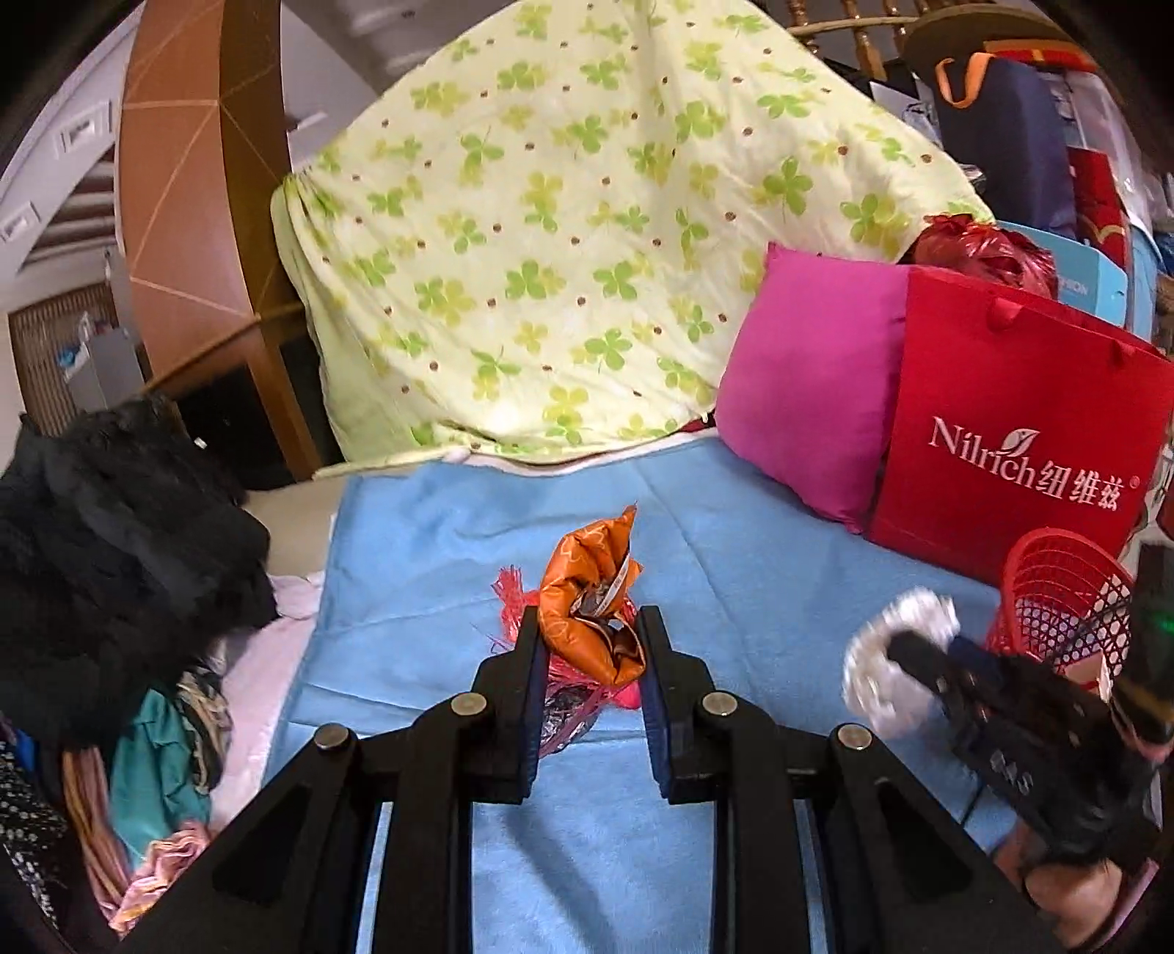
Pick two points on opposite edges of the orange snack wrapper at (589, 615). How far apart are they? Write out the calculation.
Actual size ≈ 3.7 cm
Endpoints: (587, 524), (592, 677)
Apparent size = √((592 - 587)² + (677 - 524)²) = 153 px
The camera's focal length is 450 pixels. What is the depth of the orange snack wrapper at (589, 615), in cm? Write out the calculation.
Distance = focal length · actual size / apparent size = 450 · 3.7 / 153 = 10.9 cm
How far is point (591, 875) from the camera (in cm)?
24.5
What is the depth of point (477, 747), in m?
0.073
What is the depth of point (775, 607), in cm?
43.0
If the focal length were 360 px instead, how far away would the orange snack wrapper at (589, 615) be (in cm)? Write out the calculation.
Distance = focal length · actual size / apparent size = 360 · 3.7 / 153 = 8.7 cm
